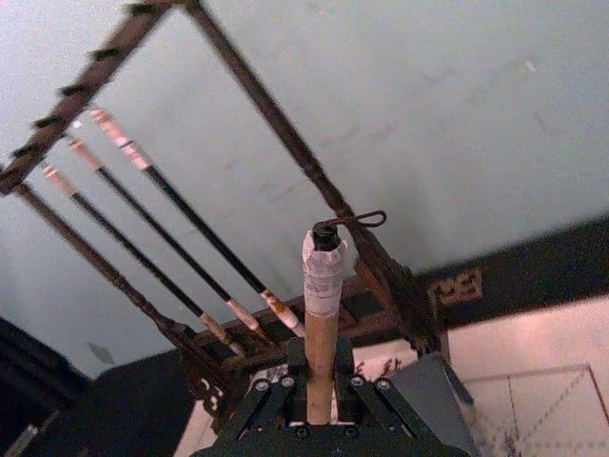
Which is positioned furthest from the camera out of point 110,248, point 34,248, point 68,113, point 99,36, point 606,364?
point 34,248

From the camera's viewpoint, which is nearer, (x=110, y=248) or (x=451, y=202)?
(x=451, y=202)

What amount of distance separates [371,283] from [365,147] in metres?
0.137

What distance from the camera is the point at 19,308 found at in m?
0.784

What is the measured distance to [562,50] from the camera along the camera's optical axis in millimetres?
271

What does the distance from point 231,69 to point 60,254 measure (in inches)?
21.66

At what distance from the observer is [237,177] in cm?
42.1

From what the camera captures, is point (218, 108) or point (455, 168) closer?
point (455, 168)

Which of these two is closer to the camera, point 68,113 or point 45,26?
point 68,113

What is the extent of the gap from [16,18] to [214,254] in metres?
0.331

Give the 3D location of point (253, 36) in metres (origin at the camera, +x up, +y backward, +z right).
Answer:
(0.166, -0.322, -0.042)

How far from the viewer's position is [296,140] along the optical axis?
0.801 ft

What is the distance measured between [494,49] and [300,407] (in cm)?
28.7

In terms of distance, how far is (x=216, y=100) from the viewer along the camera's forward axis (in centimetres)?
36.9

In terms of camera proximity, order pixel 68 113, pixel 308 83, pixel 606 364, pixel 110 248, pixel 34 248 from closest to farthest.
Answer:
pixel 606 364 < pixel 68 113 < pixel 308 83 < pixel 110 248 < pixel 34 248

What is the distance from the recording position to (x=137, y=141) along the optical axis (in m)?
0.427

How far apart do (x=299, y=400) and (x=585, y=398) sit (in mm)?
206

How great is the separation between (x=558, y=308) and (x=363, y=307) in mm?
152

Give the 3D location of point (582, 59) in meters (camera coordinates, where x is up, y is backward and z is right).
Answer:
(0.124, -0.271, 0.205)

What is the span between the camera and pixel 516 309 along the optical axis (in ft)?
1.020

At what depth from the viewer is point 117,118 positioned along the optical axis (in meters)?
0.415

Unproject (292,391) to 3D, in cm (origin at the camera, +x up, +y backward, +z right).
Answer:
(-6.3, -14.3, -0.4)

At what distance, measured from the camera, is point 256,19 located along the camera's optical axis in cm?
31.2
